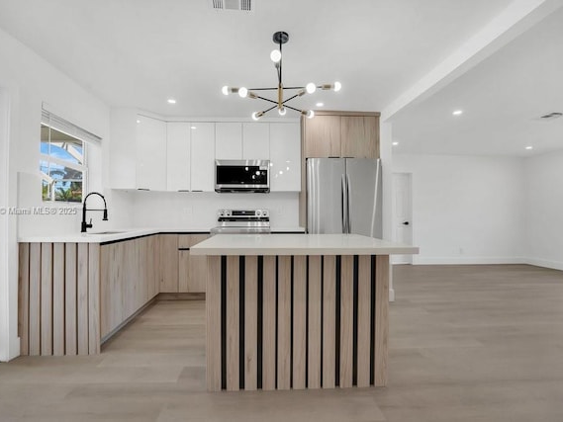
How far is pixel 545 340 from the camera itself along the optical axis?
271 centimetres

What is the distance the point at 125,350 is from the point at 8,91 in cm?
218

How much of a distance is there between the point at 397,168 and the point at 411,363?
5.09 metres

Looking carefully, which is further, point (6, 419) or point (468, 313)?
point (468, 313)

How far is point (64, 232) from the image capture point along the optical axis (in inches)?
110

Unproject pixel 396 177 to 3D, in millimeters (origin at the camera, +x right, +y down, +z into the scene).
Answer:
(2583, -759, 6789)

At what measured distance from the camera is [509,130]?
4.86 meters

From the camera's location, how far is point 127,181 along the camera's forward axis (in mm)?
3621

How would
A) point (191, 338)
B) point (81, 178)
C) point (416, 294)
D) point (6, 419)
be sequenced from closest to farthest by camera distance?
point (6, 419) → point (191, 338) → point (81, 178) → point (416, 294)

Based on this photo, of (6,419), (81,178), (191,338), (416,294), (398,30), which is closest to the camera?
(6,419)

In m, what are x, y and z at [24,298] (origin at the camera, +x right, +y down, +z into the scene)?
(-2.00, 0.68, 2.21)

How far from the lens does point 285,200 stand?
4345 millimetres

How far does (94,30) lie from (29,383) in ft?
8.04

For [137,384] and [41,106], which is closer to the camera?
[137,384]

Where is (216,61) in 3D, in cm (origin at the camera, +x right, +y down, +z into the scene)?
(-57, -129, 253)

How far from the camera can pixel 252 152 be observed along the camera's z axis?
158 inches

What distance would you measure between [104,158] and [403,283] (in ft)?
15.5

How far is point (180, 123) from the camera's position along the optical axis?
397 cm

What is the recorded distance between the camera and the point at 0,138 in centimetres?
211

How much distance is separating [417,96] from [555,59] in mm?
1066

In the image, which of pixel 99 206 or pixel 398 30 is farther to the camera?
pixel 99 206

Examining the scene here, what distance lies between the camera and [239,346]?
184 centimetres

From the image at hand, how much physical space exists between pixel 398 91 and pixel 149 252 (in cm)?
334
